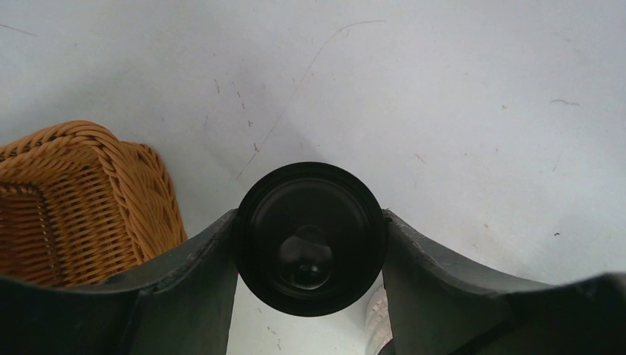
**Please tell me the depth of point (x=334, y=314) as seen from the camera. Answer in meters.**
0.240

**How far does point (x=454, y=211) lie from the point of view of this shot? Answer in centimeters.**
22.9

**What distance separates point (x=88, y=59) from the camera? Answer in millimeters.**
281

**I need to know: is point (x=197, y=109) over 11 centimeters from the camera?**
Yep.

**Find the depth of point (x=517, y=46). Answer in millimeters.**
226

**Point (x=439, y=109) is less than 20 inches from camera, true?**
Yep.

